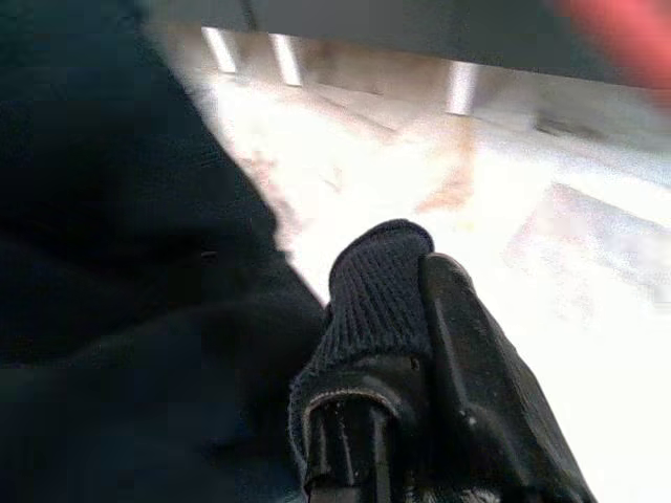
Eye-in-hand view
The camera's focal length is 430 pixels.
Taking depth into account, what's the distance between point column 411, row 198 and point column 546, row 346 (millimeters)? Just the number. 348
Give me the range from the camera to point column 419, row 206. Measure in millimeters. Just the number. 806
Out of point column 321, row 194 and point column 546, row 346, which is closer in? point column 546, row 346
